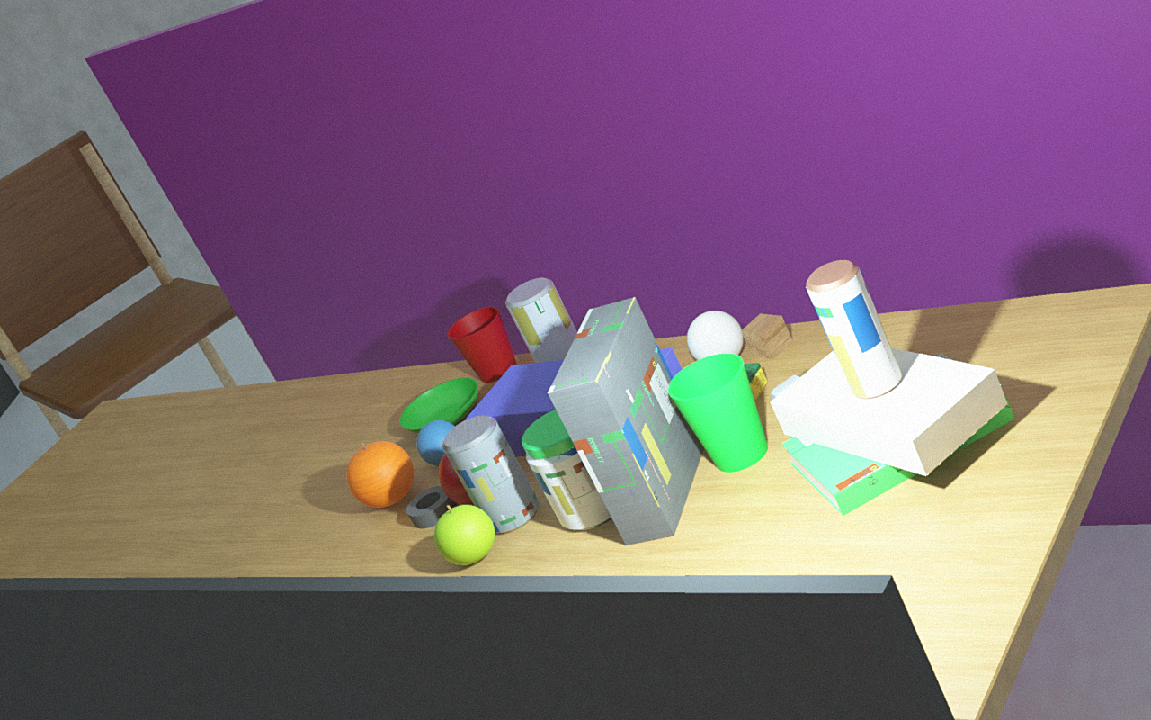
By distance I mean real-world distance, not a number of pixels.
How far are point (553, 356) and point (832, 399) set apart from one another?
534 millimetres

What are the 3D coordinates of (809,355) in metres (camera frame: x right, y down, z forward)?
(0.270, -0.006, 1.915)

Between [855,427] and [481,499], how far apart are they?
45.1 centimetres

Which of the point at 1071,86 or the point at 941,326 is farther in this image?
the point at 1071,86

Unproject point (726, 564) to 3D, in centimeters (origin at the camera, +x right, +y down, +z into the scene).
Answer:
(14.7, 20.0, 162.7)

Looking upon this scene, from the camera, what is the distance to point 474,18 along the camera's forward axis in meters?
2.416

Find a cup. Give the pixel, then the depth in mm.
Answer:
(484, 343), 2190 mm

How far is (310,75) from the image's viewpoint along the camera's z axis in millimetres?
2644

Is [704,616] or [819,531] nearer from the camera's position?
[704,616]

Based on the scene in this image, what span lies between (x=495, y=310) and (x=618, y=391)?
58.6 cm

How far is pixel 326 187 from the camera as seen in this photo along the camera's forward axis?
2.781 m

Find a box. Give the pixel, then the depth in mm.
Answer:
[627, 421], 1670 mm

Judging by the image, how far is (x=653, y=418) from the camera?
1730 millimetres

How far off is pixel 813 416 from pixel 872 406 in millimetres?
67

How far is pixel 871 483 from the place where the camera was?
1.608 meters

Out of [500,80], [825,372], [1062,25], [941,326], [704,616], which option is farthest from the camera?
[500,80]

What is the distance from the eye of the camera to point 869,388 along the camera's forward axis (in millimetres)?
1626

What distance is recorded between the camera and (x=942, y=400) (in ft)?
5.177

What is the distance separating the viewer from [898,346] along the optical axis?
6.047 ft
